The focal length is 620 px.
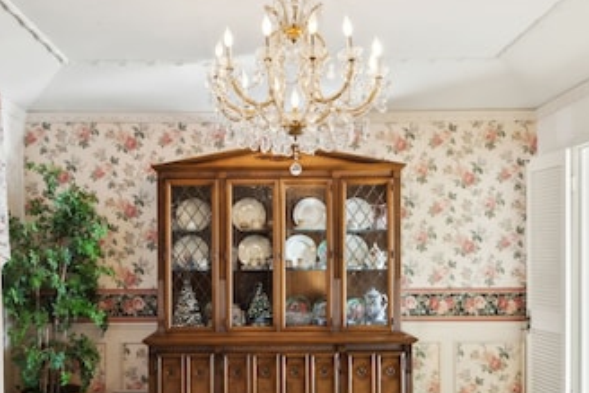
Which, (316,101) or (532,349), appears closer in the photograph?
(316,101)

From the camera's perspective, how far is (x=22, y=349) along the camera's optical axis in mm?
4367

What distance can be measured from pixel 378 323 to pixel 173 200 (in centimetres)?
175

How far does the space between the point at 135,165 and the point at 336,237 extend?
5.54 ft

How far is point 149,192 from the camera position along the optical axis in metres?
4.83

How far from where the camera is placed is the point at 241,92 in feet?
8.48

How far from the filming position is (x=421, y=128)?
506 centimetres

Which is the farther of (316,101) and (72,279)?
(72,279)

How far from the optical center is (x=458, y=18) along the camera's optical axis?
373cm

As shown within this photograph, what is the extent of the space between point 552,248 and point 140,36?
3.18 meters

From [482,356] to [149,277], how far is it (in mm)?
2717

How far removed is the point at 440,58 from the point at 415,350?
223 centimetres

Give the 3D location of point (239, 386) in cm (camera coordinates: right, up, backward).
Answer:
(-39, -134, -424)

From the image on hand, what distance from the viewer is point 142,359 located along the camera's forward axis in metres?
4.71

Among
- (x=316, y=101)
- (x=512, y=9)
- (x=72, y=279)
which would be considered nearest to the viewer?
(x=316, y=101)

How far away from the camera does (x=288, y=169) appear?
14.6 feet

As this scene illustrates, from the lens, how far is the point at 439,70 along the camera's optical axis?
4577mm

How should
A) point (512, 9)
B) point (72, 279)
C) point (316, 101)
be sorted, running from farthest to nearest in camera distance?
point (72, 279), point (512, 9), point (316, 101)

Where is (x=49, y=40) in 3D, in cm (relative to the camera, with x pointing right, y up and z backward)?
(-153, 96, -386)

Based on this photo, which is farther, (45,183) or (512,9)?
(45,183)

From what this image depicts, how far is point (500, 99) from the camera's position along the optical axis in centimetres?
493

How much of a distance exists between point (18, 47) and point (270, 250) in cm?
212

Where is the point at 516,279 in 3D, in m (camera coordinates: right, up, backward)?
(1.76, -0.67, -5.02)
